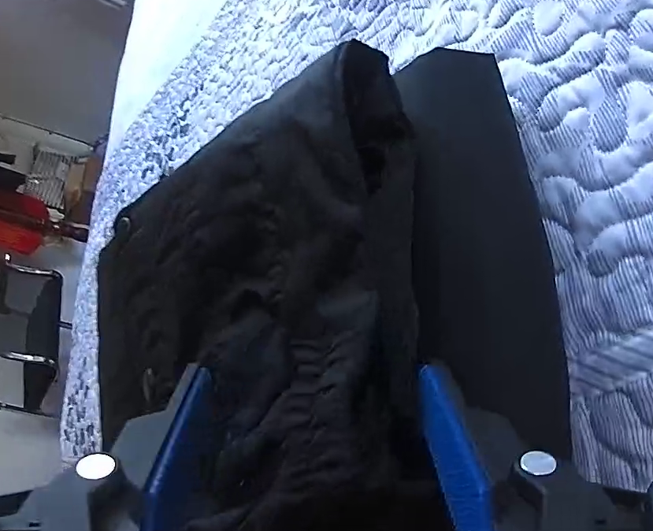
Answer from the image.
(1) Say the depth of the spot at pixel <58, 440>.
Solution: 2.09 m
(2) how far between the spot at pixel <58, 440> and the spot at pixel <497, 391>
Solution: 2.56 m
(3) Find the distance between the spot at pixel <35, 444> and the camera.
Solution: 2.01 m
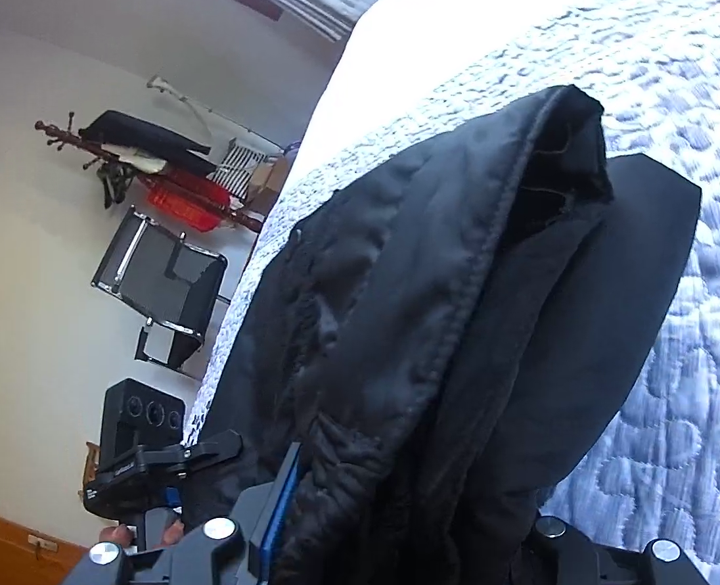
(4) Say the depth of the spot at pixel <583, 364>.
Solution: 0.09 m
(5) how far between the spot at pixel <240, 558> and the spot at pixel <583, 364>
Solution: 0.10 m
(6) Find the distance between the spot at pixel <500, 45> and the camera.
Solution: 0.43 m
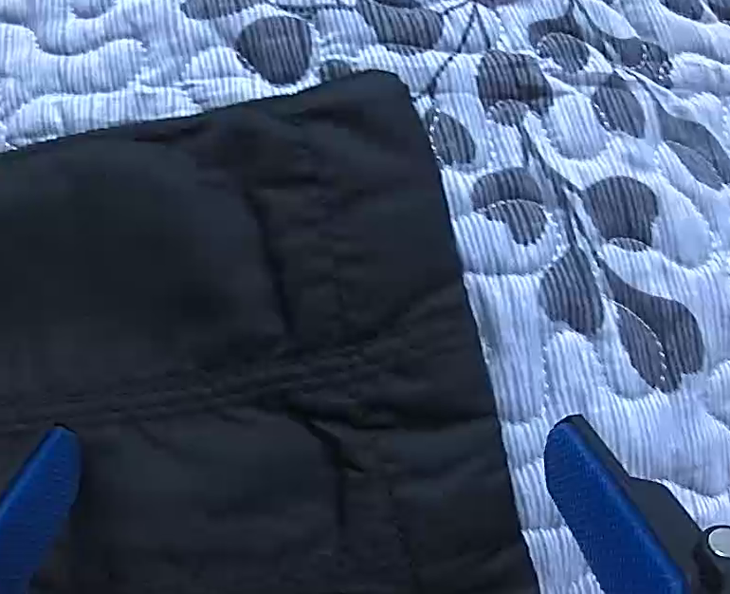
(7) Say the depth of the spot at pixel <297, 103>.
Solution: 0.16 m
(8) how far between the spot at pixel <389, 504> and the spot at pixel <297, 103>
Solution: 0.12 m
(9) Find the distance between the spot at pixel <543, 210> and the camera.
Solution: 0.19 m
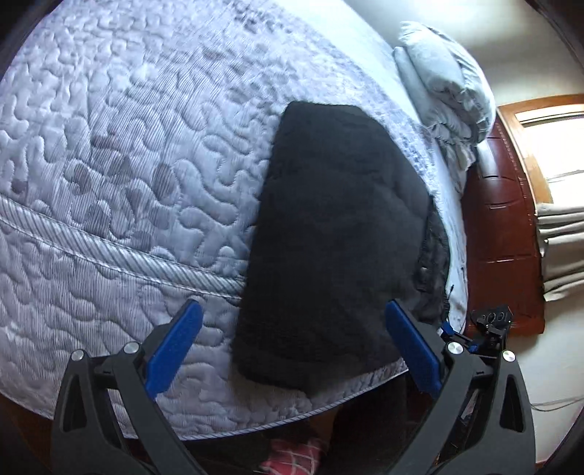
(10) Say the depth of the spot at pixel <144, 299>.
Solution: 0.12 m
(11) how far between the spot at pixel <348, 98> and the spot at pixel <246, 413>
Solution: 0.52 m
(12) Find the distance between the spot at pixel <404, 245> and the camera.
Solution: 0.19 m
